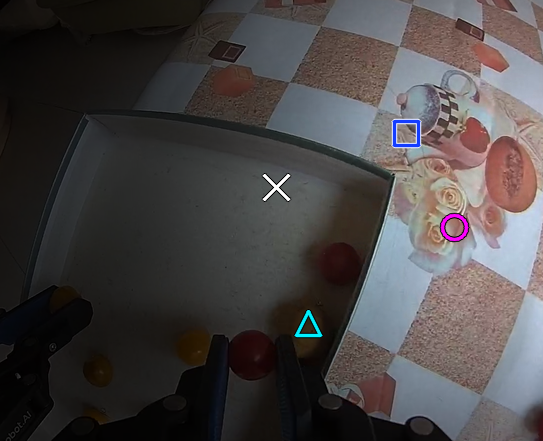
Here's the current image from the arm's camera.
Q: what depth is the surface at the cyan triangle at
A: Its depth is about 13.2cm.
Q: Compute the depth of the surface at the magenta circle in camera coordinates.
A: Maybe 15.0cm.
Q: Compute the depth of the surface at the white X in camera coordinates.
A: Close to 17.5cm.
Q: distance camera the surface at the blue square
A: 17.0cm, roughly.
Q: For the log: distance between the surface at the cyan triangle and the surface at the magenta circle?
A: 9.9cm or so.
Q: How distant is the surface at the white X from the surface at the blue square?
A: roughly 8.8cm
